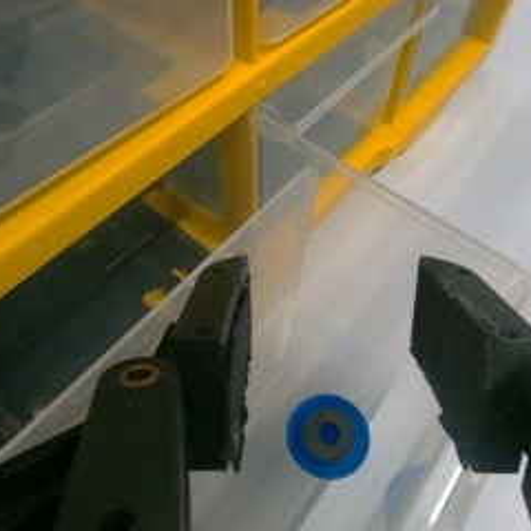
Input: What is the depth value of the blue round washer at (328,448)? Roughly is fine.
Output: Around 17 centimeters
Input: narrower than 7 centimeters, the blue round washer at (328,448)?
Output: Yes
